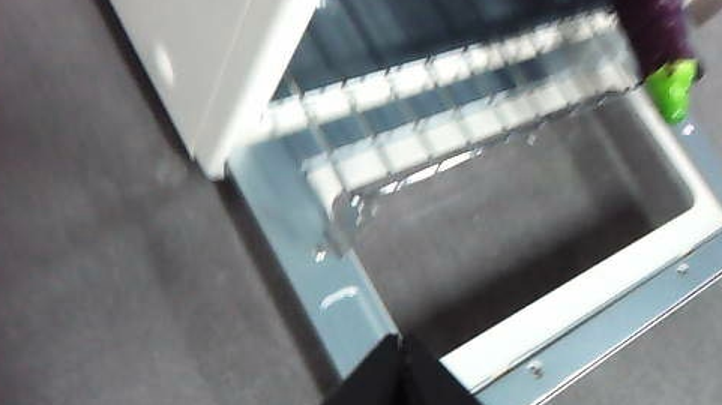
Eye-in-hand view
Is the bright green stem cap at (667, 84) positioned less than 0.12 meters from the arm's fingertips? no
